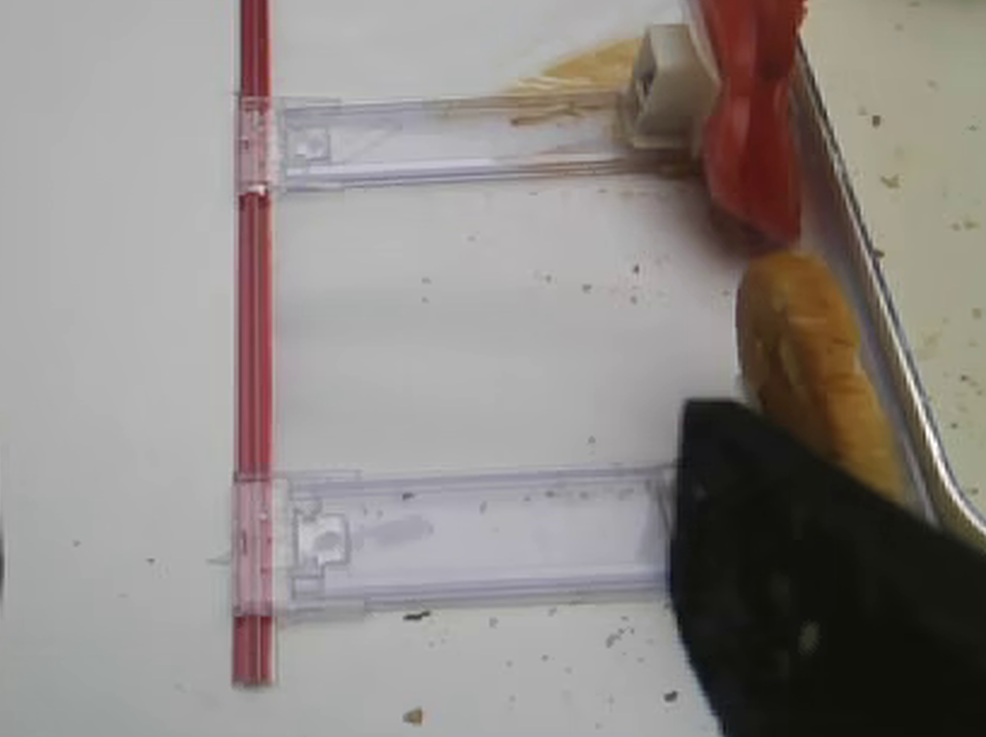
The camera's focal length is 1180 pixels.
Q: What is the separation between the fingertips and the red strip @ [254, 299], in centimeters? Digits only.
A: 25.6
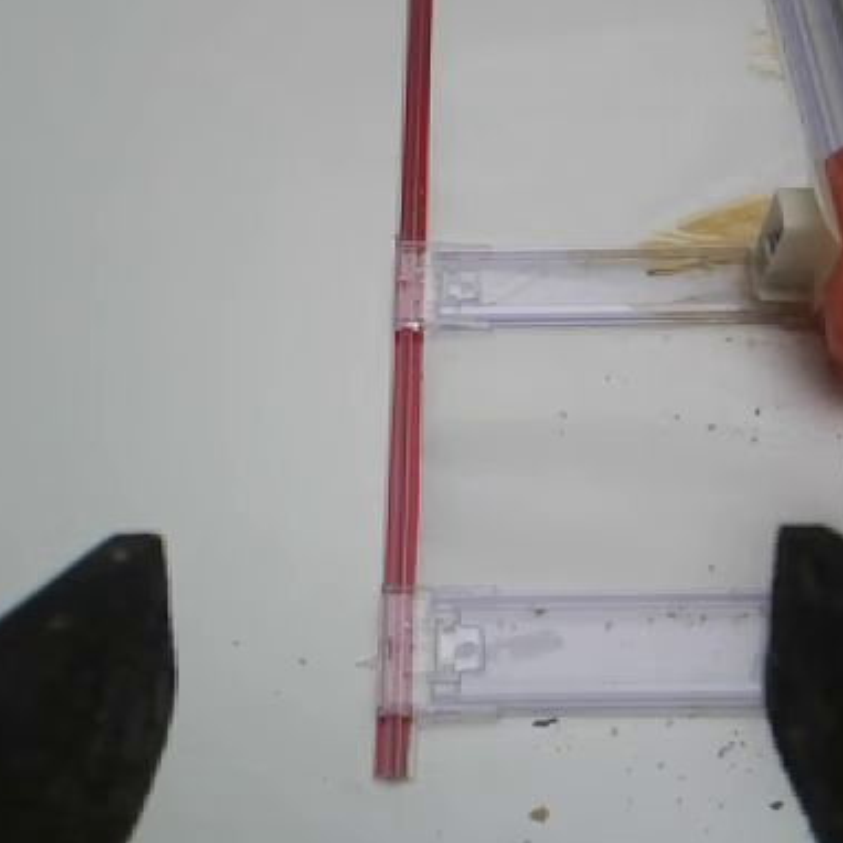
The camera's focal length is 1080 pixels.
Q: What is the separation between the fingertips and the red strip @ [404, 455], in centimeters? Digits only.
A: 24.9
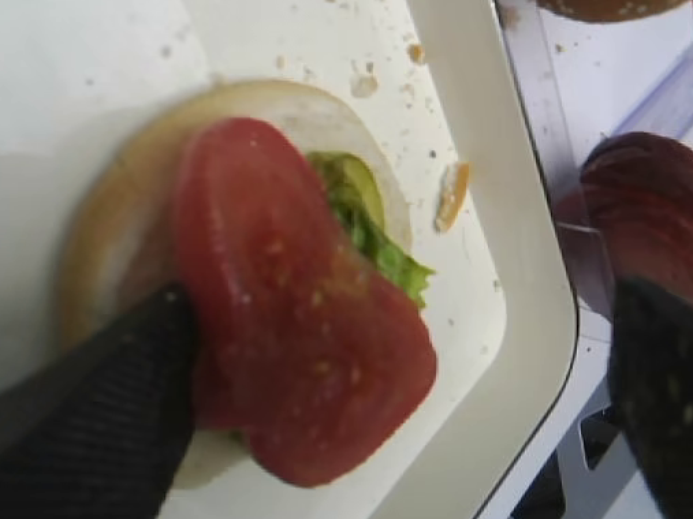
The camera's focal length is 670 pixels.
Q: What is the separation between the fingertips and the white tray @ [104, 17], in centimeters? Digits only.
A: 8.6
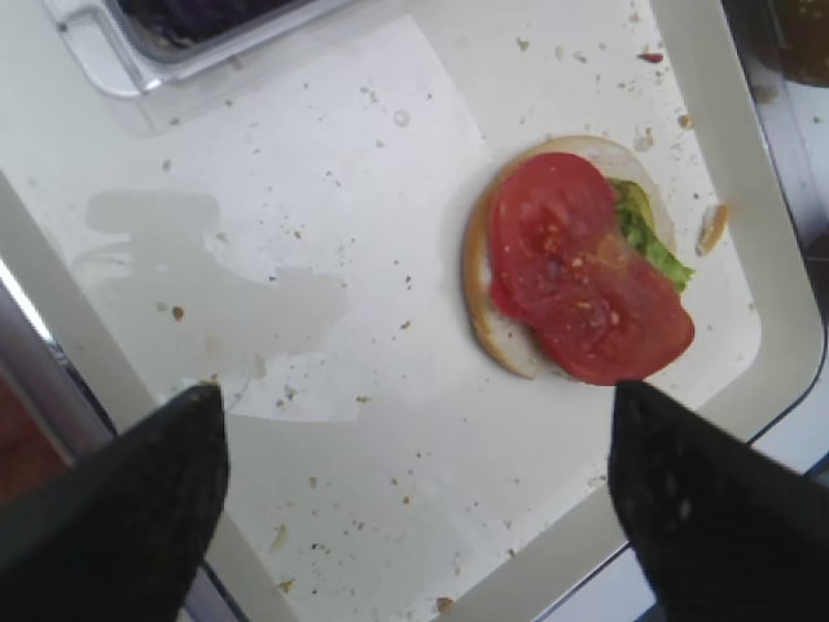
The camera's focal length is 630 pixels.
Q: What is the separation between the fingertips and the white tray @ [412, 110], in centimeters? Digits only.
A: 13.4
